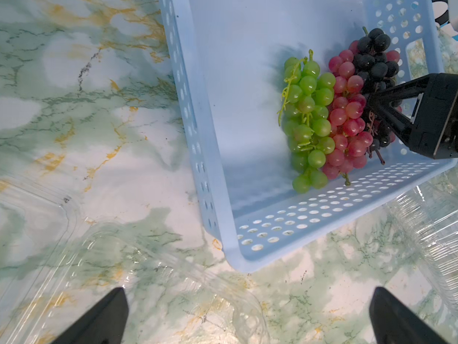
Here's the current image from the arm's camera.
Q: Distance and direction, both horizontal and vertical, from the gripper's aim to the blue basket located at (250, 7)? Round it.
A: right 1cm; up 10cm
Q: Quick one: depth of the blue basket? Round it.
A: approx. 27cm
